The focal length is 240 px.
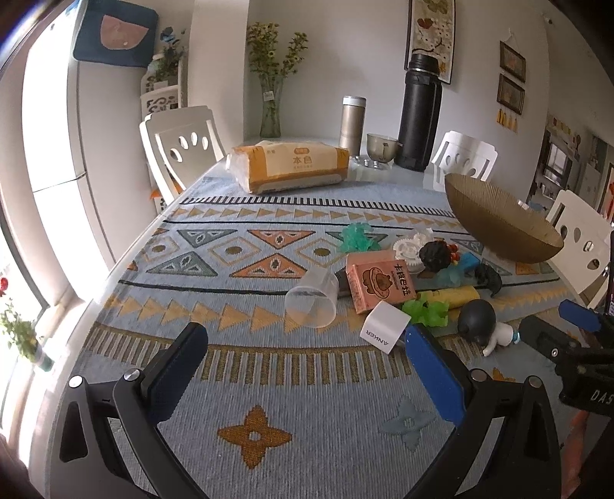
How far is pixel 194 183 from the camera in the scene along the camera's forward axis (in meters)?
0.421

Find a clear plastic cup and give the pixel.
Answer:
[313, 299]

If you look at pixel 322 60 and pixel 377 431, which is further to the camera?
pixel 322 60

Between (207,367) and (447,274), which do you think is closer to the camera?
(207,367)

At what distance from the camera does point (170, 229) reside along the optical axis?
28.1 centimetres

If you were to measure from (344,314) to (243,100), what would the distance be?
0.870 meters

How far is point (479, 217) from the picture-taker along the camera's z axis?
9.91 inches

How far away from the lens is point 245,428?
11.2 cm

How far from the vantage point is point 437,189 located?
0.512 metres

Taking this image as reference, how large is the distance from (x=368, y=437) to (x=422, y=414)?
41 millimetres

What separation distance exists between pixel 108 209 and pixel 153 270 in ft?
2.727

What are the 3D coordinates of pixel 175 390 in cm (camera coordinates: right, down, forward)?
(-4.9, 5.1, 6.9)

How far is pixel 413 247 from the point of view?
0.245 meters

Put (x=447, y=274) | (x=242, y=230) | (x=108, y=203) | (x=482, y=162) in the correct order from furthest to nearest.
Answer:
(x=108, y=203) → (x=482, y=162) → (x=242, y=230) → (x=447, y=274)

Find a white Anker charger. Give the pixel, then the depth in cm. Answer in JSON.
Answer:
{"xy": [384, 326], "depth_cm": 15.2}

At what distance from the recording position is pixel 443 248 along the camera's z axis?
20.2cm

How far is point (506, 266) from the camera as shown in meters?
0.263

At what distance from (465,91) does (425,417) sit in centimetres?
138.6

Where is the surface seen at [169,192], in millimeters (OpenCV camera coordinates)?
(-352, -168, 529)
